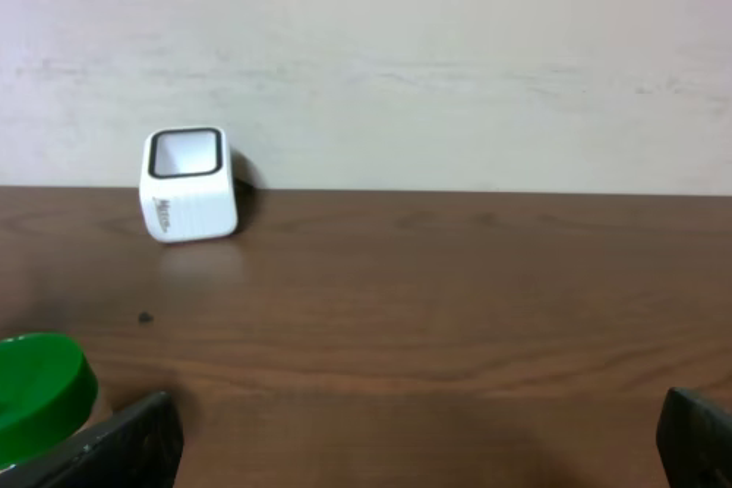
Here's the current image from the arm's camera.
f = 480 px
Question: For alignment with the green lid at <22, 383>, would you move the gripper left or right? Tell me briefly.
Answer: Left, no doubt.

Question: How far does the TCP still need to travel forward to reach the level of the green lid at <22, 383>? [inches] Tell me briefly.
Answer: 3.8 inches more.

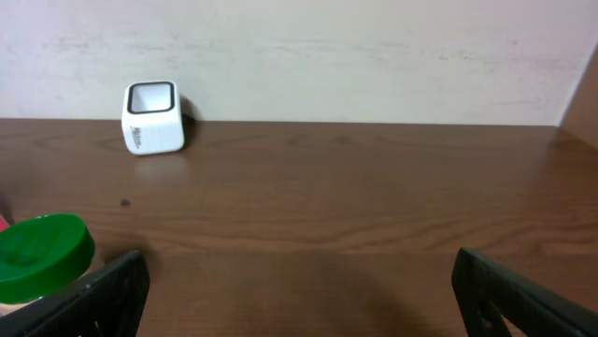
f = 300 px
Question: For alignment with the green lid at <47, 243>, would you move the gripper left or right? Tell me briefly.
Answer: Left, no doubt.

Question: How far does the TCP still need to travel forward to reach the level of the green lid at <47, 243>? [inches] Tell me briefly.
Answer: 3.8 inches more.

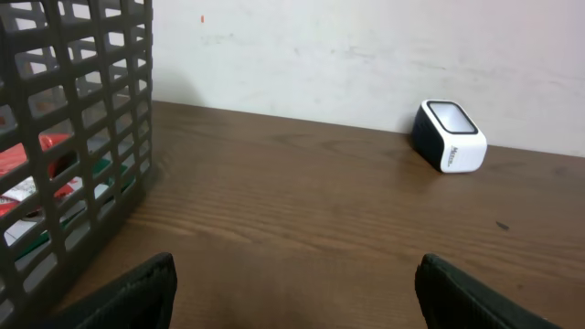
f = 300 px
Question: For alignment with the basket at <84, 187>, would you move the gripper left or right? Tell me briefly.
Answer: Left, no doubt.

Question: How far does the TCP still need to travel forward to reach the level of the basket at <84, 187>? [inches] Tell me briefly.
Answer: 4.9 inches more.

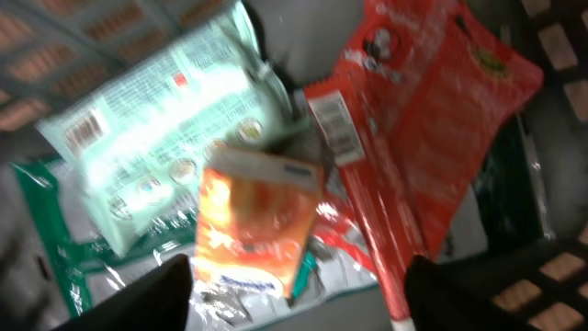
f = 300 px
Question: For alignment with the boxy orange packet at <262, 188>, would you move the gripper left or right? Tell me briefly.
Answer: Left, no doubt.

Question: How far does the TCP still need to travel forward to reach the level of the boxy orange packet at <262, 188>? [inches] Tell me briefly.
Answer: 1.4 inches more.

